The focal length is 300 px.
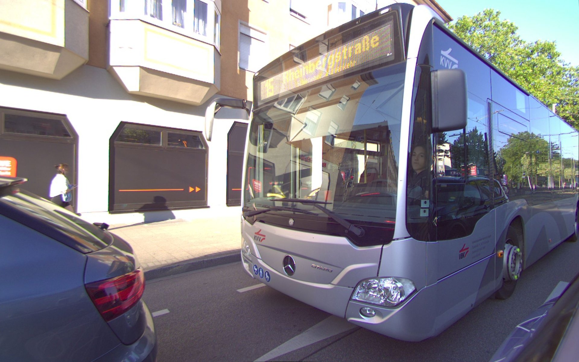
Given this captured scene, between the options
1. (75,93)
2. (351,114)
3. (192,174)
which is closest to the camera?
(351,114)

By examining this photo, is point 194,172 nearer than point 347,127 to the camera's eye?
No

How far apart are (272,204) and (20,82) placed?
734 centimetres

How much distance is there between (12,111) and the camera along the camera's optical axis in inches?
269

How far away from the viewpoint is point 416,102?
2.77 metres

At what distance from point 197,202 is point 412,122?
8612 mm

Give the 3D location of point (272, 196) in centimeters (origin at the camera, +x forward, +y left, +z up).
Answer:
(392, 17, -24)

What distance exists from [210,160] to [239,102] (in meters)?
5.96

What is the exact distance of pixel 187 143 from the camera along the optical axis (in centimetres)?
1097

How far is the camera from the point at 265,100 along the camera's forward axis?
12.8 feet

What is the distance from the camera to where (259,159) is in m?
4.20

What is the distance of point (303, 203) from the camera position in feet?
9.76

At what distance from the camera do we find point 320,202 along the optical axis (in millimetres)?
3099

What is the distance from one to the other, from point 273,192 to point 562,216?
19.1ft

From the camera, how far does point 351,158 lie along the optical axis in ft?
12.2

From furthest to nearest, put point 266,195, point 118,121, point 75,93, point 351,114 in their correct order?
point 118,121
point 75,93
point 266,195
point 351,114

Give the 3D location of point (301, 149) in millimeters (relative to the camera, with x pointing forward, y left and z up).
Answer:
(4777, -256, 431)

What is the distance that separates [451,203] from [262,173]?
232 centimetres

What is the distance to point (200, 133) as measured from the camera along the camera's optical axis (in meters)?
9.88

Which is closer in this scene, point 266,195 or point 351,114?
point 351,114

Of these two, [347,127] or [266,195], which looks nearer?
[347,127]

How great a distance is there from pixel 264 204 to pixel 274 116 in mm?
1128

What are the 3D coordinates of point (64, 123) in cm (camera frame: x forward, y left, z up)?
(739, 547, 129)
